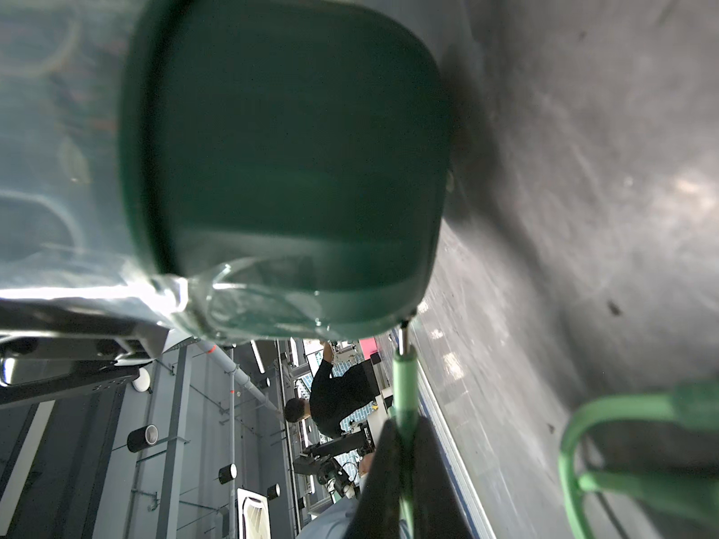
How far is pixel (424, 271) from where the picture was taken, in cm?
Close to 7.1 centimeters.
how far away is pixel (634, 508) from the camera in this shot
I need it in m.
I'd say 0.063 meters.
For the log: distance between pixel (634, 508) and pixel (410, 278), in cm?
Approximately 7.1 centimeters.
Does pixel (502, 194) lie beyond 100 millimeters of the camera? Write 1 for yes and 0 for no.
0
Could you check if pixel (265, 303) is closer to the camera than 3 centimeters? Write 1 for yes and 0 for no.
0
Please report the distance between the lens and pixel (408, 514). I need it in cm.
It's about 7.7 centimeters away.
